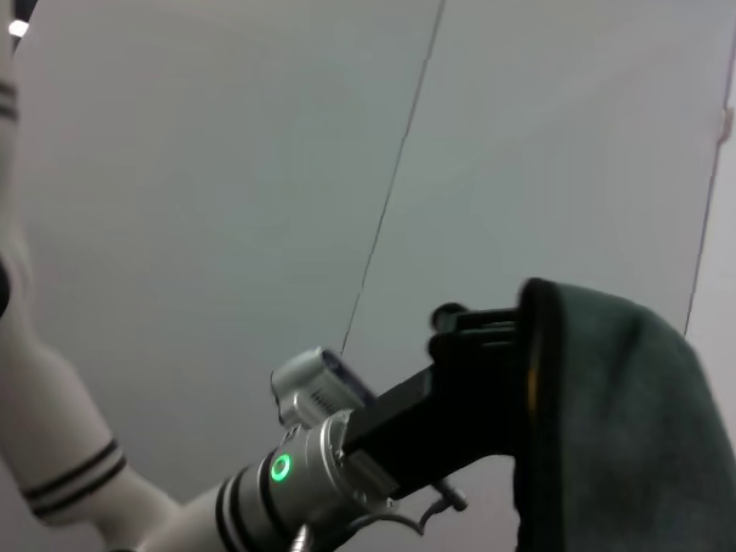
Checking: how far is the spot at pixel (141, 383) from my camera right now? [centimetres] ~68.2 cm.
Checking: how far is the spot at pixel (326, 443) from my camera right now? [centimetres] ~36.2 cm.
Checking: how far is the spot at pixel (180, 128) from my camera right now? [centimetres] ~73.5 cm.
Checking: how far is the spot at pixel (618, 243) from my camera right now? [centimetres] ~87.3 cm.
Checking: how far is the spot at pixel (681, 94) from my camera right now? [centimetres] ~95.2 cm.
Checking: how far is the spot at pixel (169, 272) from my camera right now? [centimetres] ~70.5 cm.
